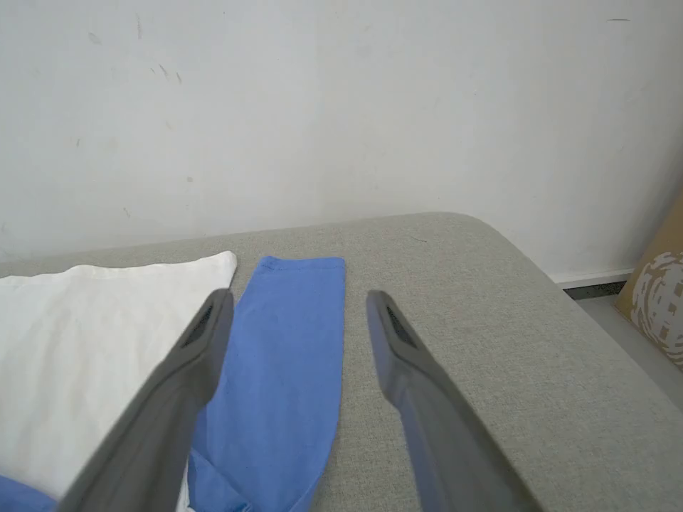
- Which sits closer to the camera, the point at (431, 62) or the point at (6, 356), in this frame?
= point at (6, 356)
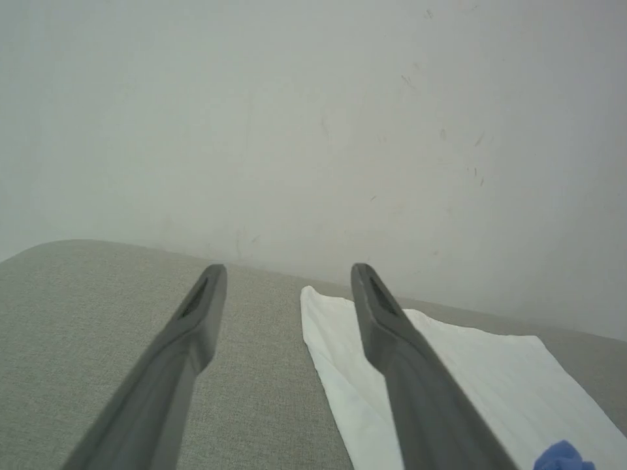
- Which sits closer to the camera, the point at (366, 309) or the point at (370, 155), in this frame?
= point at (366, 309)
